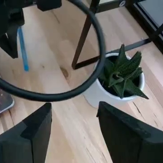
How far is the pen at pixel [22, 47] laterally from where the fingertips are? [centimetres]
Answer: left 8.8 centimetres
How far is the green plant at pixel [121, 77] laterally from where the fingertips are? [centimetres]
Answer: right 7.0 centimetres
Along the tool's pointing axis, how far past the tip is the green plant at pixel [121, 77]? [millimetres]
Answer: 90 millimetres
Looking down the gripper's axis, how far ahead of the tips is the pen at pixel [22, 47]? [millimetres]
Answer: 206 millimetres
